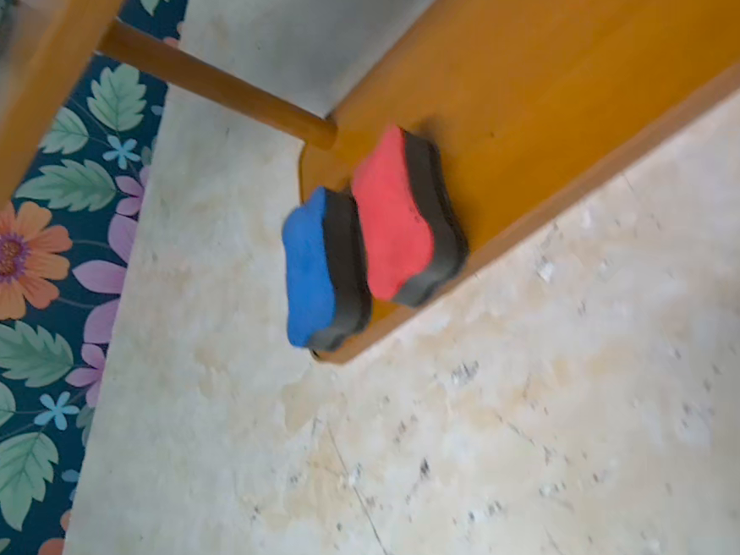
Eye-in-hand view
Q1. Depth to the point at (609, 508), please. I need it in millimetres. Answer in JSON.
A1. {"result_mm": 163}

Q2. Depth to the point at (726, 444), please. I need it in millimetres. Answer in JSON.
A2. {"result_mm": 138}

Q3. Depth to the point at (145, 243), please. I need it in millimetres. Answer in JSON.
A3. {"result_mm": 570}

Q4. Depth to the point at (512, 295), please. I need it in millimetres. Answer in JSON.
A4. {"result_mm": 212}

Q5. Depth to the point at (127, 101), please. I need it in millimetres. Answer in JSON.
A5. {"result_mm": 718}

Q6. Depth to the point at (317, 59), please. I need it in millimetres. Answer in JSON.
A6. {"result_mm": 380}

